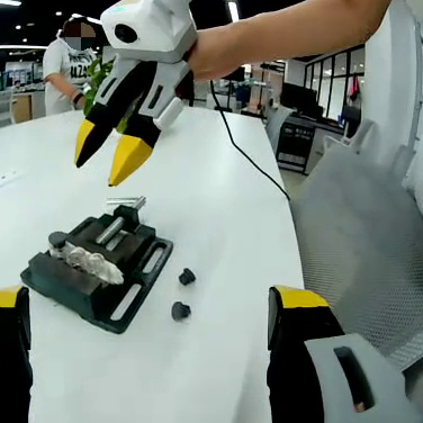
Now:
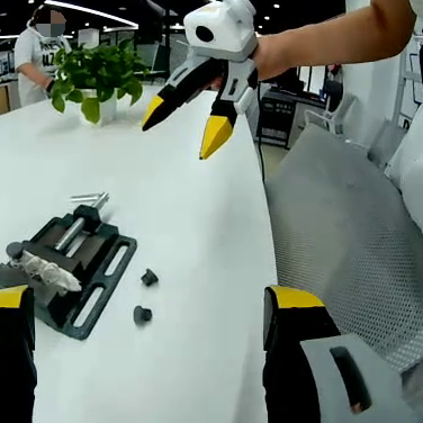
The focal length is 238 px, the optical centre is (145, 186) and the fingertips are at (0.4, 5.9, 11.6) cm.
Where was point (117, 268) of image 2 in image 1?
[155, 266]
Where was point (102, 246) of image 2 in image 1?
[141, 245]
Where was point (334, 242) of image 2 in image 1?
[354, 249]
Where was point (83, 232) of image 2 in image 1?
[121, 231]
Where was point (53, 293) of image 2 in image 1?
[95, 283]
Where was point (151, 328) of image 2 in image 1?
[189, 324]
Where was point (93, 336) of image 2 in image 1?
[131, 330]
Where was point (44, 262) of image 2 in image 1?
[87, 253]
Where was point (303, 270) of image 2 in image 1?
[327, 275]
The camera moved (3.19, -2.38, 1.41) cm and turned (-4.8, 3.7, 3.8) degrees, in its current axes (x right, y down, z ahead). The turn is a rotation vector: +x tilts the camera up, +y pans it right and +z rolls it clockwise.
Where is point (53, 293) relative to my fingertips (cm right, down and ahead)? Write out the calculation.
Match in image 1: (95, 283)
Lens distortion: too large to triangulate
Estimated depth ≈ 18.6 cm
Right of the camera ≈ -8.2 cm
Down from the camera ≈ 9.5 cm
From the fingertips = (right, down, depth) − fingertips = (-8.2, 9.5, 18.6) − (0.4, 5.9, 11.6) = (-8.6, 3.6, 7.0) cm
Would the fingertips close on that exact spot? no
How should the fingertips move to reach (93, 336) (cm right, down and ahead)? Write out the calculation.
Match in image 1: (131, 330)
Lens distortion: too large to triangulate
Estimated depth ≈ 19.2 cm
Right of the camera ≈ -5.0 cm
Down from the camera ≈ 14.4 cm
From the fingertips = (right, down, depth) − fingertips = (-5.0, 14.4, 19.2) − (0.4, 5.9, 11.6) = (-5.4, 8.5, 7.6) cm
Would the fingertips close on that exact spot? no
